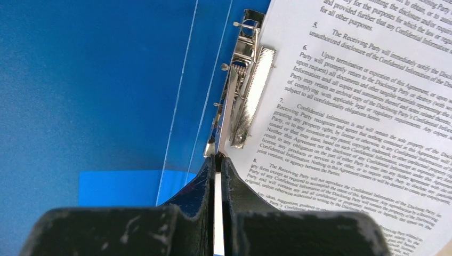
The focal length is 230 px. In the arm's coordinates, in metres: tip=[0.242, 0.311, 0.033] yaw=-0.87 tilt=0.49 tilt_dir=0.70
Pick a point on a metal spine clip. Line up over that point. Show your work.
Metal spine clip: pixel (248, 69)
Going straight down, the gripper lands at: (220, 149)
Error right in the picture ≈ 0.018 m
Error up in the picture ≈ 0.055 m
Picture right, in the arm's axes = (cos(yaw), sin(yaw)) = (cos(-0.87), sin(-0.87)) = (0.645, -0.764)
Picture up, in the arm's axes = (-sin(yaw), cos(yaw)) = (0.764, 0.645)
Move = error right × picture right + error up × picture up = 0.018 × (0.645, -0.764) + 0.055 × (0.764, 0.645) = (0.054, 0.022) m
Target = tip + move = (0.242, 0.311) + (0.054, 0.022) = (0.296, 0.333) m
Length of the move = √(0.054² + 0.022²) = 0.058 m
Already lined up (within 0.02 m)? 0.058 ≥ 0.02, so no
